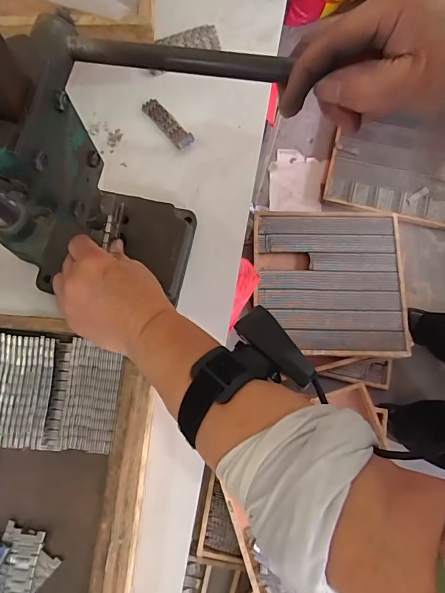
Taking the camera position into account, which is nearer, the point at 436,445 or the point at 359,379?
the point at 436,445

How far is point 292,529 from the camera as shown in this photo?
0.20 meters

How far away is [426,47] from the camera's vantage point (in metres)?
0.20

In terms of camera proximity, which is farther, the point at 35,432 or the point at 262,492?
the point at 35,432

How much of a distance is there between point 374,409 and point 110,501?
0.80m

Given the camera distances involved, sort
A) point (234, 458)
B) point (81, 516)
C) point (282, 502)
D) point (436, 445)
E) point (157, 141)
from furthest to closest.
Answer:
point (436, 445) → point (157, 141) → point (81, 516) → point (234, 458) → point (282, 502)

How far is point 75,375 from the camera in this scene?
33.6 cm

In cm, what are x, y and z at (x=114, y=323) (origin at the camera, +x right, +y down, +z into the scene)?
(-8.5, 2.1, 30.6)

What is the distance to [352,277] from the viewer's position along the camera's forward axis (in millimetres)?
1063

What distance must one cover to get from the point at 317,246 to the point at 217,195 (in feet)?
2.33

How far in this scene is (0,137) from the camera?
7.42 inches

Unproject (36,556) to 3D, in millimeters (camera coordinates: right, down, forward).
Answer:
(-150, 210, 315)

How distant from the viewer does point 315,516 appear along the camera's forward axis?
194 millimetres

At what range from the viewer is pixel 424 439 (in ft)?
3.12

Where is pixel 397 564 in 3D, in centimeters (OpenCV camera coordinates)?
(8.0, 12.2, 17.6)

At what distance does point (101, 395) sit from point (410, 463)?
2.917 feet

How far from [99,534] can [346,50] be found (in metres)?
0.37

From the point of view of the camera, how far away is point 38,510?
32.8cm

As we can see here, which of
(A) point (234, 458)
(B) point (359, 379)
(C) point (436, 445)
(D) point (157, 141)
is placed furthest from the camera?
(B) point (359, 379)

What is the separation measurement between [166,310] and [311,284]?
80.5 centimetres

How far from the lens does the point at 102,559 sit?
298 mm

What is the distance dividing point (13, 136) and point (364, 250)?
40.23 inches

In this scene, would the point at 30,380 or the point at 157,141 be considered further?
the point at 157,141
